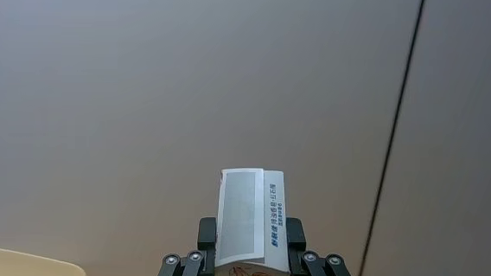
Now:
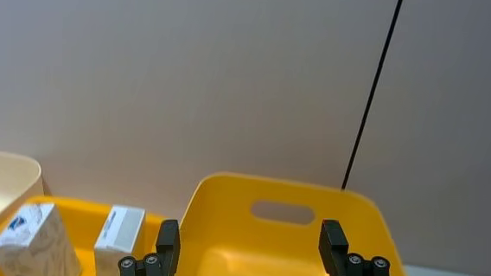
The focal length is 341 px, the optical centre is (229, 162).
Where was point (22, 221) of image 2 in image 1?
out of view
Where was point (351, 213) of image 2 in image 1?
out of view
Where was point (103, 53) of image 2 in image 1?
[150, 184]
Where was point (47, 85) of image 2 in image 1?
[101, 206]
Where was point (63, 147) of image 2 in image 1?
[106, 257]
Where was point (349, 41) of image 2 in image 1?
[350, 182]
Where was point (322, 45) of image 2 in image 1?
[328, 185]
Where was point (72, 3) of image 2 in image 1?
[130, 147]
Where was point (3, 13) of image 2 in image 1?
[76, 152]
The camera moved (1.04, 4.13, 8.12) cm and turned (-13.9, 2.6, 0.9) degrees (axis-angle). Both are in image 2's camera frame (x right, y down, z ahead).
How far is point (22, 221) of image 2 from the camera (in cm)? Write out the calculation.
In image 1: out of view, so can't triangulate
Estimated depth ≈ 32.4 cm
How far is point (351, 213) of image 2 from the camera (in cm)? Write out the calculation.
In image 1: out of view, so can't triangulate
Estimated depth ≈ 39.9 cm
